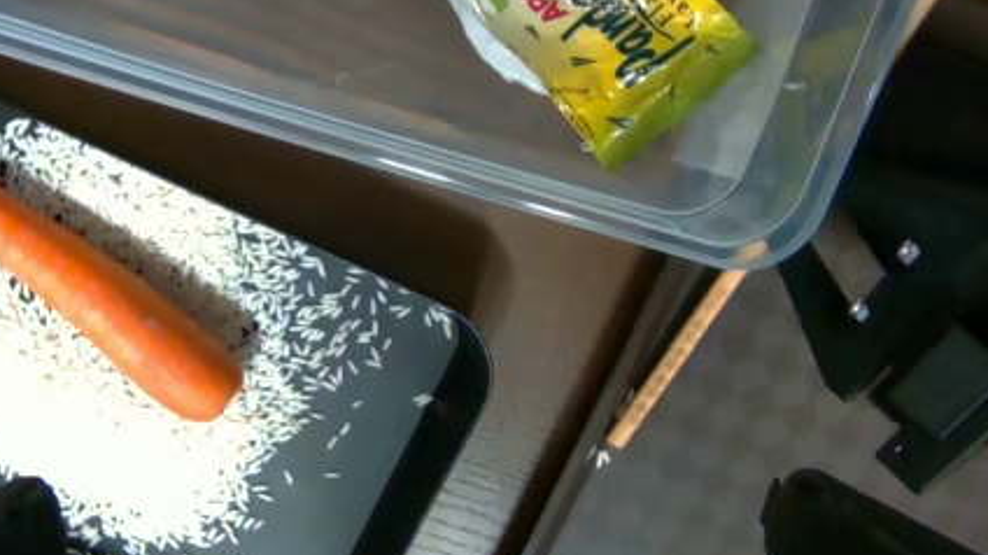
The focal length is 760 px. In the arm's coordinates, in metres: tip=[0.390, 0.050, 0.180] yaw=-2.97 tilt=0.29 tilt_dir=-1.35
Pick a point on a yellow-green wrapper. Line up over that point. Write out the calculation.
Yellow-green wrapper: at (611, 15)
Where the gripper would land: (420, 251)
Offset right in the picture ≈ 0.058 m
Offset up in the picture ≈ 0.081 m
Picture right, in the arm's axes = (cos(yaw), sin(yaw)) = (cos(-2.97), sin(-2.97)) = (-0.985, -0.171)
Picture up, in the arm's axes = (-sin(yaw), cos(yaw)) = (0.171, -0.985)
Move = offset right · picture right + offset up · picture up = 0.058 · (-0.985, -0.171) + 0.081 · (0.171, -0.985) = (-0.043, -0.090) m
New position = tip + move = (0.390, 0.050) + (-0.043, -0.090) = (0.347, -0.040) m
Distance to move = √((-0.043)² + (-0.090)²) = 0.100 m
Lined up before the move (within 0.02 m)? 0.100 ≥ 0.02, so no
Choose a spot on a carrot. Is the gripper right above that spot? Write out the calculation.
Carrot: at (75, 280)
Where the gripper would land: (420, 251)
Offset right in the picture ≈ -0.121 m
Offset up in the picture ≈ -0.007 m
Picture right, in the arm's axes = (cos(yaw), sin(yaw)) = (cos(-2.97), sin(-2.97)) = (-0.985, -0.171)
Picture up, in the arm's axes = (-sin(yaw), cos(yaw)) = (0.171, -0.985)
Move = offset right · picture right + offset up · picture up = -0.121 · (-0.985, -0.171) + (-0.007) · (0.171, -0.985) = (0.118, 0.028) m
New position = tip + move = (0.390, 0.050) + (0.118, 0.028) = (0.508, 0.078) m
Distance to move = √(0.118² + 0.028²) = 0.121 m
Lined up (within 0.02 m)? 0.121 ≥ 0.02, so no
